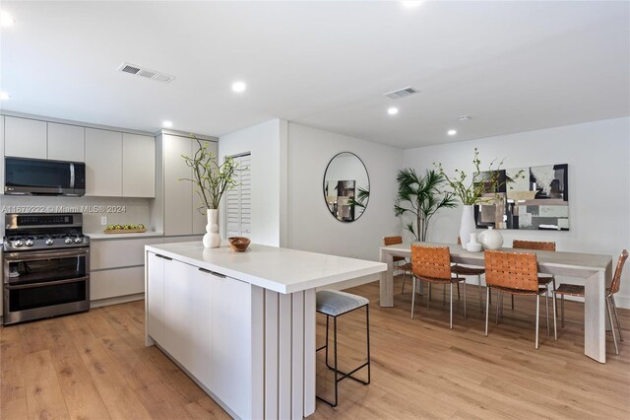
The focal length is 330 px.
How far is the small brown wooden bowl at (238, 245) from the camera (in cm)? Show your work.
Edges: (228, 241), (250, 241)
Physical span ≈ 18.0 cm
Apparent span = 250 − 228 = 22 px
Distance from the camera = focal length × physical span ÷ apparent span = 330 × 18.0 ÷ 22 = 270.0 cm
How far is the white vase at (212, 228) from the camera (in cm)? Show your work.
Edges: (211, 209), (211, 248)
Physical span ≈ 35.2 cm
Apparent span = 248 − 209 = 39 px
Distance from the camera = focal length × physical span ÷ apparent span = 330 × 35.2 ÷ 39 = 297.8 cm
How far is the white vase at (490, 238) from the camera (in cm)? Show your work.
Edges: (478, 238), (503, 238)
Physical span ≈ 27.9 cm
Apparent span = 503 − 478 = 25 px
Distance from the camera = focal length × physical span ÷ apparent span = 330 × 27.9 ÷ 25 = 368.3 cm
